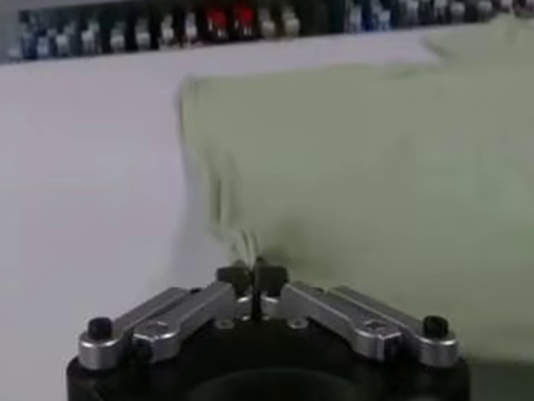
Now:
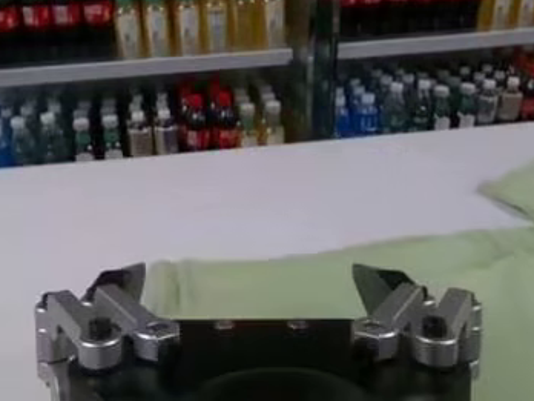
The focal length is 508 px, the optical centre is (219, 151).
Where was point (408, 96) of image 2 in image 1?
[424, 14]
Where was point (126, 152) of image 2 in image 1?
hidden
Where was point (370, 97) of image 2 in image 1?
[386, 15]
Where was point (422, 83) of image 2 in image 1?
[438, 1]
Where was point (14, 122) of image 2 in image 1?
[59, 40]
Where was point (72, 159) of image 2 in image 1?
hidden
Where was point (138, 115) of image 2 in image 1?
[168, 33]
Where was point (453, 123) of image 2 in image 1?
hidden
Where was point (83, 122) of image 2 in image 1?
[119, 39]
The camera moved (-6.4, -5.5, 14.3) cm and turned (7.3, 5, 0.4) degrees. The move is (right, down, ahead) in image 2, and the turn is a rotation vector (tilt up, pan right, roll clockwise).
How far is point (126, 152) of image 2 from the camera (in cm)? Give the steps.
In image 1: hidden, so can't triangulate
Depth ~ 135.2 cm
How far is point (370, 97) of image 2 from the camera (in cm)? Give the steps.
In image 1: (386, 15)
Lens distortion: small
Corrected for the turn = (386, 15) rotated by (-7.3, -5, -0.4) degrees = (334, 84)
Shift in x = 334 - 370 = -36 px
Pixels from centre = 334 - 219 = 115 px
Depth = (focal length * move right - pixels from centre * move ahead) / shift = (508 * (-6.4) - 115 * 14.3) / (-36) = (-3251.2 - 1644.5) / (-36) = -4895.7 / (-36) = 136.0 cm
